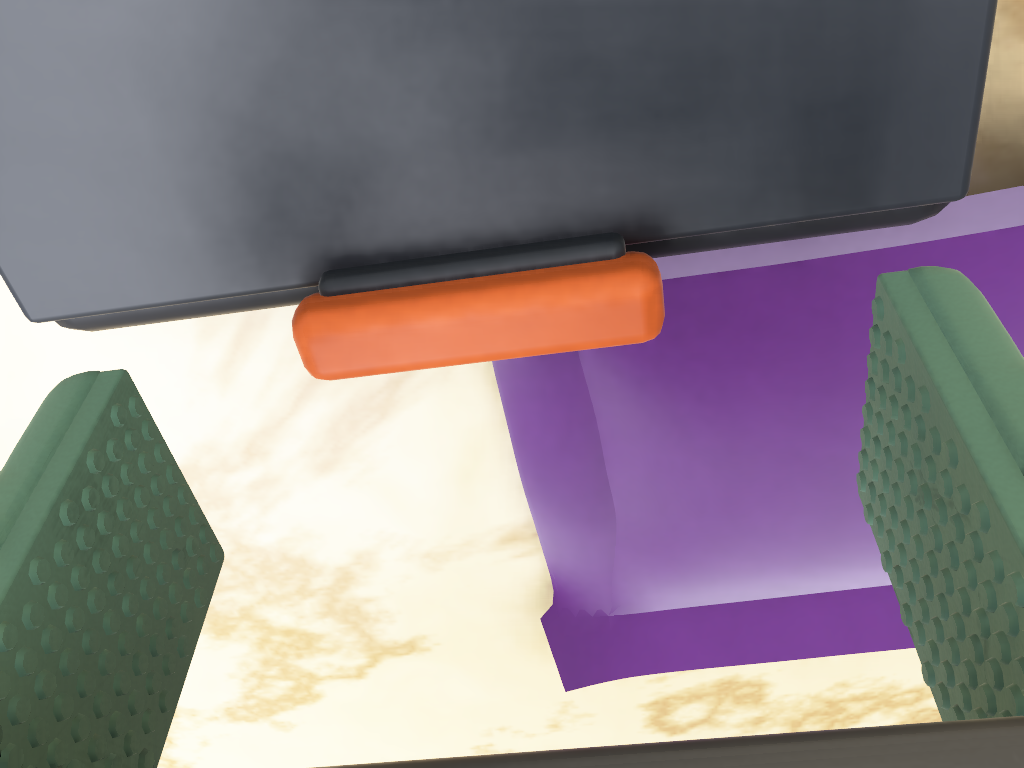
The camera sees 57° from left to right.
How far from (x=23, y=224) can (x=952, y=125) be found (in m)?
0.142

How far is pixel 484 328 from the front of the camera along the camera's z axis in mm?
149

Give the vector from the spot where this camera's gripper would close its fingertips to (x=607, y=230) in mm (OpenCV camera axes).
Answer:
(15, -31, 19)

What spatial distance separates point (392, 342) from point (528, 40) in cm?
5.0

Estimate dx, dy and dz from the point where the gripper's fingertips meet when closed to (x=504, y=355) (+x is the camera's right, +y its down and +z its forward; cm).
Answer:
(-0.1, -1.1, 2.2)

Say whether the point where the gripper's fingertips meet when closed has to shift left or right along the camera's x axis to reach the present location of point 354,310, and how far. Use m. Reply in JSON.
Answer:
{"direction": "left", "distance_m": 0.024}

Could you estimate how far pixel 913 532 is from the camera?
111mm

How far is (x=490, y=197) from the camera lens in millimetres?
147

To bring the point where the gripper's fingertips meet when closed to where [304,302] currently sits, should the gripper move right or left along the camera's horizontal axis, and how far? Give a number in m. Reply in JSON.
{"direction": "left", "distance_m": 0.033}

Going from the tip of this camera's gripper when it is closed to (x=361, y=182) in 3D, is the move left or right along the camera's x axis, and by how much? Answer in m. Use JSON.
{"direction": "left", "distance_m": 0.023}

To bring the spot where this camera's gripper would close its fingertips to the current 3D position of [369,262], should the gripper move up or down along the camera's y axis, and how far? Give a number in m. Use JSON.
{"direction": "up", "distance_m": 0.026}

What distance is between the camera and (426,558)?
25.1 cm

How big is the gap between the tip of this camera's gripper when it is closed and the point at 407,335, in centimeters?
2.9

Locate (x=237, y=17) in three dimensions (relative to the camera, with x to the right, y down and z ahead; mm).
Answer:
(-37, -50, 130)

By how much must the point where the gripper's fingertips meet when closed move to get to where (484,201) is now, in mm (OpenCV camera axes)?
(-4, -35, 16)

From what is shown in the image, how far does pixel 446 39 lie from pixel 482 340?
0.148 feet

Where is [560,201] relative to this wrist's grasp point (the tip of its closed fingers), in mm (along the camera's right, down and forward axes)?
(8, -35, 16)

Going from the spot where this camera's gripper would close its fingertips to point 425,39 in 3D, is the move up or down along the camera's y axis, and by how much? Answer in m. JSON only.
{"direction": "up", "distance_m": 0.054}

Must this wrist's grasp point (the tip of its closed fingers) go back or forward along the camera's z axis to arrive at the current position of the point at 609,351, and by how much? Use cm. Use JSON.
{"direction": "forward", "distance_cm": 6.3}

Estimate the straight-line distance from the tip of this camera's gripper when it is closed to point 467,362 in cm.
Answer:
2.6
